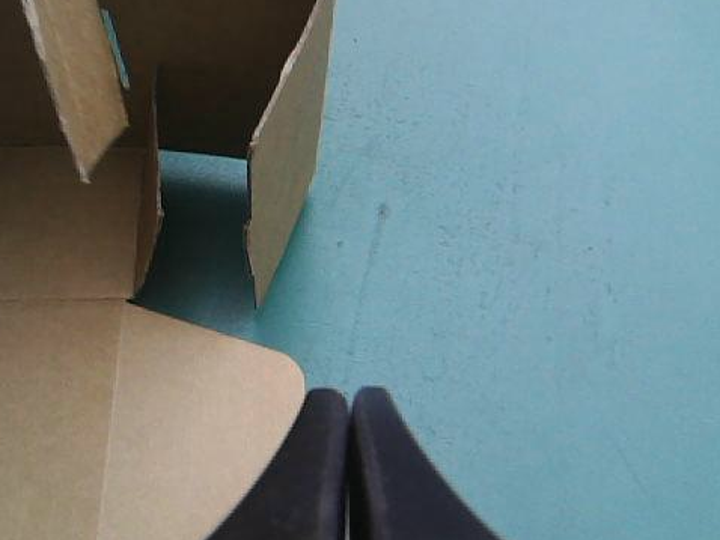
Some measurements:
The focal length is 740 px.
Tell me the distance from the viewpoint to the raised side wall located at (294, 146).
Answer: Somewhere near 36.0cm.
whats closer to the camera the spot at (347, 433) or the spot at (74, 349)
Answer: Should be the spot at (347, 433).
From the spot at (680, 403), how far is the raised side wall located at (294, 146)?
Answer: approx 26.3cm
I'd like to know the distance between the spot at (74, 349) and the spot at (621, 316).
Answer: Roughly 31.5cm in a straight line.
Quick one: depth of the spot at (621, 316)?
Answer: It's roughly 45.5cm from the lens.
